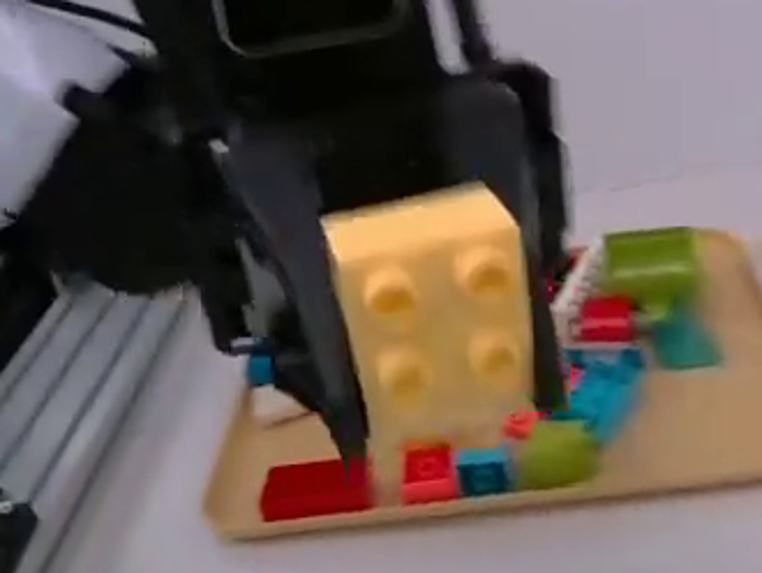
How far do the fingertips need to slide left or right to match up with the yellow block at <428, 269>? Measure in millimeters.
right by 6 millimeters

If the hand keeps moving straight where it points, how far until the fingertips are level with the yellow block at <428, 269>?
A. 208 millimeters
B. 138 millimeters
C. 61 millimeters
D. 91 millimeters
C

